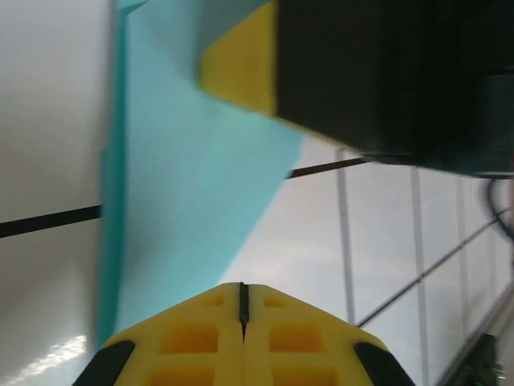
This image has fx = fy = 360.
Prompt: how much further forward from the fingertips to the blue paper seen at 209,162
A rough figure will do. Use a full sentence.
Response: To be level with the blue paper seen at 209,162, the gripper must still advance 2 in.

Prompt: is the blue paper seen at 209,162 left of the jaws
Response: Yes

